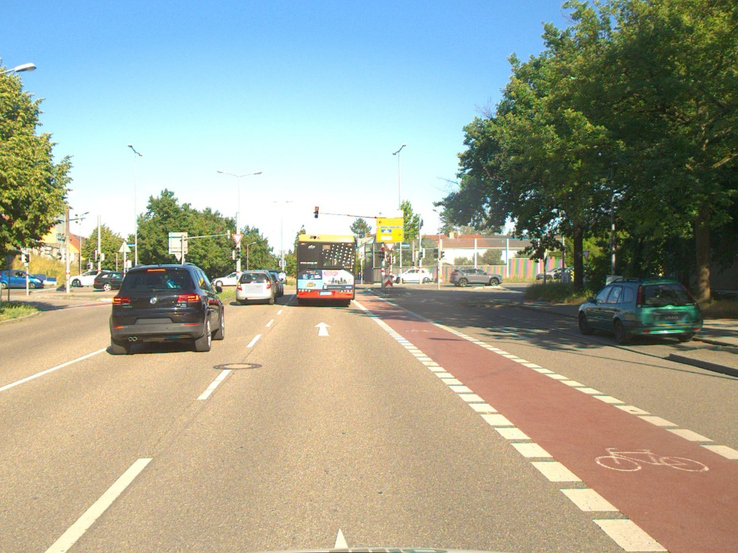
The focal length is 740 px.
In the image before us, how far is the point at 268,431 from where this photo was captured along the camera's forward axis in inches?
286

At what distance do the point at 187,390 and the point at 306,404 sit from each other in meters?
1.84

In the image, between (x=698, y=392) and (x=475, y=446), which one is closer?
(x=475, y=446)

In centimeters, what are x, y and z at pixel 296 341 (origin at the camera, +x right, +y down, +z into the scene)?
(-164, 138, 1669)

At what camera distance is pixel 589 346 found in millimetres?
16898

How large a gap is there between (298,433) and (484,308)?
87.0ft

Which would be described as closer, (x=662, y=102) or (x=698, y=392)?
(x=698, y=392)

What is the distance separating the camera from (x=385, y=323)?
23.2 meters

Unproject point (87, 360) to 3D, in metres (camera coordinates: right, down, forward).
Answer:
(-5.13, 1.47, 13.46)

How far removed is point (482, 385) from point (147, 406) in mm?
4563

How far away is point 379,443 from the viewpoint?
22.4 feet

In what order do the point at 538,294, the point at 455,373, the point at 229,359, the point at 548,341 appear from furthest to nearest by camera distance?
the point at 538,294 > the point at 548,341 > the point at 229,359 > the point at 455,373

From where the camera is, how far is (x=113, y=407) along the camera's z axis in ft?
28.4

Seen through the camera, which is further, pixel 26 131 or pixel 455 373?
pixel 26 131

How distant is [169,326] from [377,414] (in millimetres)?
6292

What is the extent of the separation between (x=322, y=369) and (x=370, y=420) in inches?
156

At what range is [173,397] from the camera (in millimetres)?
9280

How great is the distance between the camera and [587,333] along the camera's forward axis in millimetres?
19775

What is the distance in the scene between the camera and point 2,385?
10.6 m

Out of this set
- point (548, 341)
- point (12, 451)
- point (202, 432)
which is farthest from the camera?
point (548, 341)

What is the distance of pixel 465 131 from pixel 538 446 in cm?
3145

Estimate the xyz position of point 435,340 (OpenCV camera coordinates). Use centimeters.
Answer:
(154, 142, 1725)

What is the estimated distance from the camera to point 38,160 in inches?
1114
